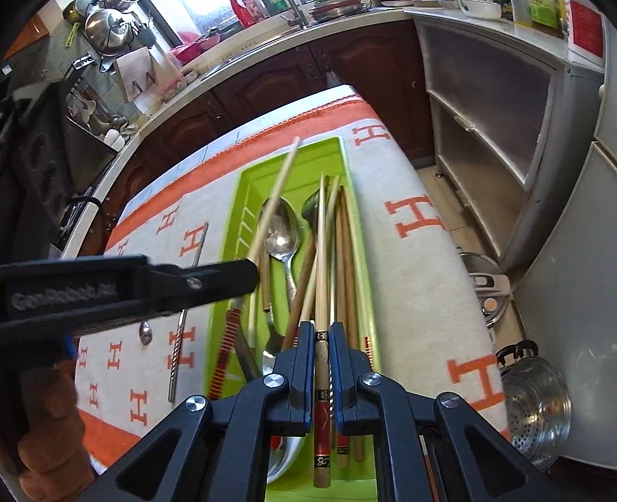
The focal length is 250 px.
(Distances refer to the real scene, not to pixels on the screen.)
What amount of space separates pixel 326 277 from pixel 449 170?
96.2cm

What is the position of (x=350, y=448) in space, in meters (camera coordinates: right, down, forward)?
(0.025, 0.124, 0.122)

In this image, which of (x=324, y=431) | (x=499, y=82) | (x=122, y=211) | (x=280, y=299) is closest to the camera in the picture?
(x=324, y=431)

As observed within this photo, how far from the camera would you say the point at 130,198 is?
0.692 meters

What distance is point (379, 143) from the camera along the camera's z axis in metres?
0.271

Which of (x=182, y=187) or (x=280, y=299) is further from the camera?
(x=182, y=187)

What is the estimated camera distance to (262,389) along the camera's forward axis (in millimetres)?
72

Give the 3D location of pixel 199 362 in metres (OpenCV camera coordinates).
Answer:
(-0.105, 0.104, 0.208)

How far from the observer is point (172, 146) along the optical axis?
2.772ft

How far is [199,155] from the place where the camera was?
470mm

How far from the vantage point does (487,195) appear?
625mm

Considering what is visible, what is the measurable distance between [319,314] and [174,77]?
1.452 metres

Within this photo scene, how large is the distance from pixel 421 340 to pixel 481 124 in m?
0.649

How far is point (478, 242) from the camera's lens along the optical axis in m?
0.744

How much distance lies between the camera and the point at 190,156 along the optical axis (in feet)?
1.612

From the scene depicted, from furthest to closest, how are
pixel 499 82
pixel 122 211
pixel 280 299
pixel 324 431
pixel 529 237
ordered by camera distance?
pixel 122 211 > pixel 529 237 > pixel 499 82 > pixel 280 299 > pixel 324 431

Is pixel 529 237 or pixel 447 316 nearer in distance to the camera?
pixel 447 316

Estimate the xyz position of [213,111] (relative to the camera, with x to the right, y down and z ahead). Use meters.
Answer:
(-0.346, -0.507, 0.769)

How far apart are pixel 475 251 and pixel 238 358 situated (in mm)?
844

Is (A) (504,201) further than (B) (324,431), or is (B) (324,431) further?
(A) (504,201)

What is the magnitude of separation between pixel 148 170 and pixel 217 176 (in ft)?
2.197

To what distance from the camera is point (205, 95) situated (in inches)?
28.09

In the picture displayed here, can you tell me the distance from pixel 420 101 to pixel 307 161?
83.7cm
